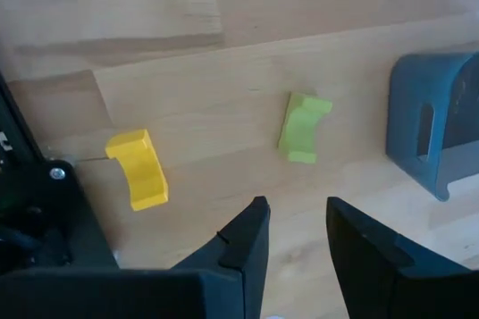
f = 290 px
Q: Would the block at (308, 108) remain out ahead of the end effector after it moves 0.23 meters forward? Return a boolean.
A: False
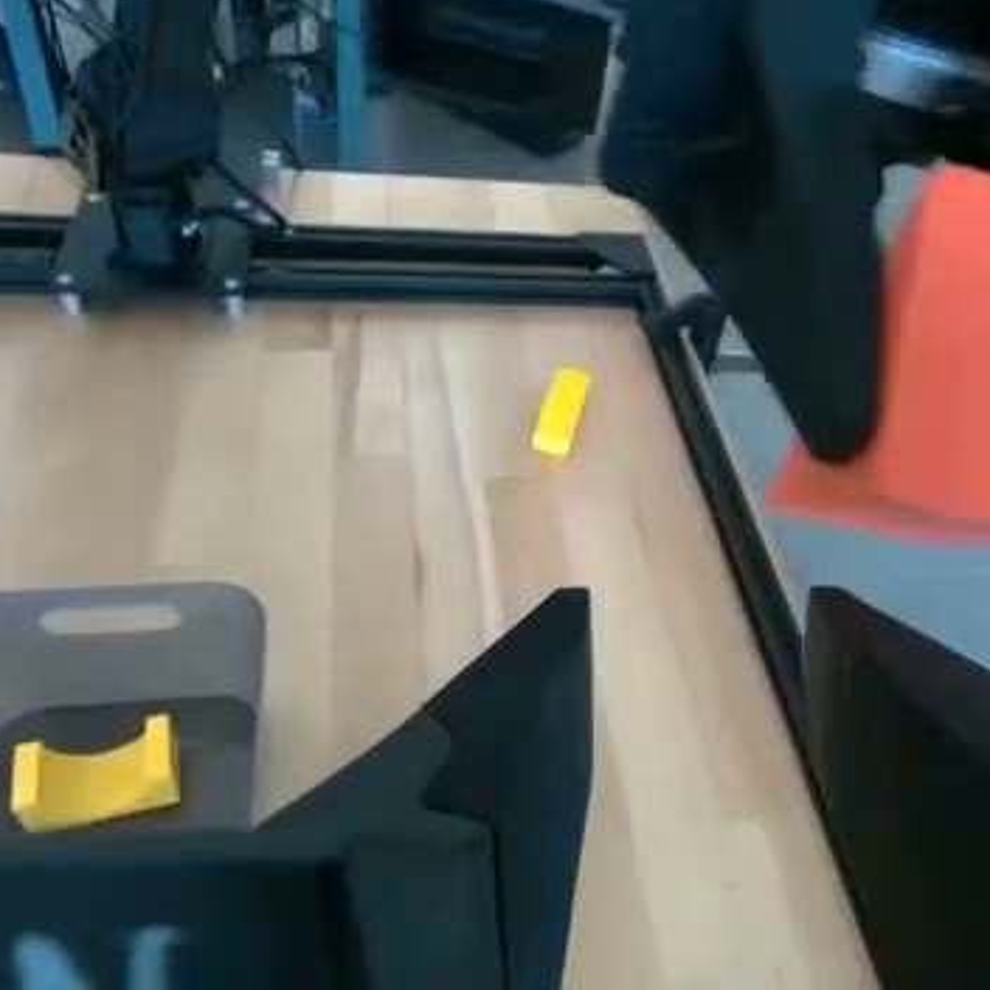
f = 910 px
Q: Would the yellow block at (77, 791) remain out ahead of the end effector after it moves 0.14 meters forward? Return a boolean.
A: True
